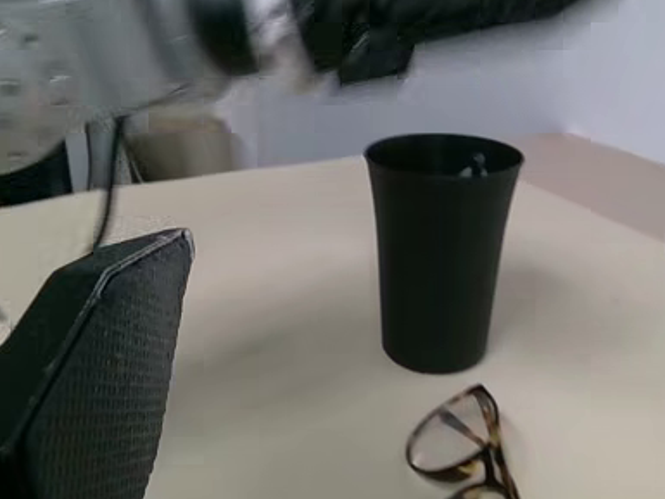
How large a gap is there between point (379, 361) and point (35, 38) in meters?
0.238

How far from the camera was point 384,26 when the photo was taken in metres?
0.220

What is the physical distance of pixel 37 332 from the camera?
0.227 feet

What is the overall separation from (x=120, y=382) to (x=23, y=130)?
0.625 feet

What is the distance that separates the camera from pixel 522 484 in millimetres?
286

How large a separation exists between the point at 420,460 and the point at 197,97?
7.11 inches

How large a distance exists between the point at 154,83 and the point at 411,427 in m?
0.194

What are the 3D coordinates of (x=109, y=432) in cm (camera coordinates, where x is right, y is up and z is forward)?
(-2.4, -1.9, 7.4)

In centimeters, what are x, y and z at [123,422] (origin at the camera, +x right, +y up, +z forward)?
(-2.3, -1.9, 7.8)

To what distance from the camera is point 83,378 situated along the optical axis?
0.225ft

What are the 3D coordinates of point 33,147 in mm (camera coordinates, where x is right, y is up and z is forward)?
(-107, 37, 248)

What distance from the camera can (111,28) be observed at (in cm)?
23.0

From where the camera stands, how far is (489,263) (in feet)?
1.141

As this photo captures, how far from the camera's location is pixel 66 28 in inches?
8.95

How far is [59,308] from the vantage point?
72mm

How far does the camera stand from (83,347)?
69mm
